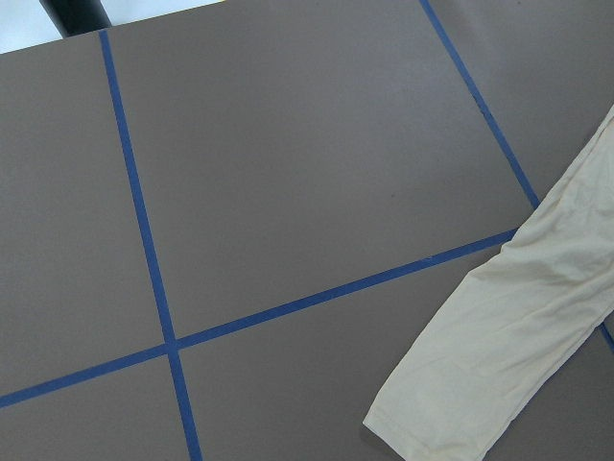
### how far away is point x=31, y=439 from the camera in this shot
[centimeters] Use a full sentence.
Point x=31, y=439 appears at a camera distance of 39.4 cm.

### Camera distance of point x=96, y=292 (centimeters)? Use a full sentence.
The distance between the lens and point x=96, y=292 is 44.0 cm.

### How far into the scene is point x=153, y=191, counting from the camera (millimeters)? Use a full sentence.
Along the camera's viewing axis, point x=153, y=191 is 478 mm out.

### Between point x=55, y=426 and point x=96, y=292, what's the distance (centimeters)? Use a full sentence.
The 3D distance between point x=55, y=426 and point x=96, y=292 comes to 12.4 cm.

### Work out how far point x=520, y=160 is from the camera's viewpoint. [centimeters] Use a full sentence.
Point x=520, y=160 has a depth from the camera of 49.7 cm.

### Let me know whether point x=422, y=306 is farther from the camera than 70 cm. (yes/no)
No

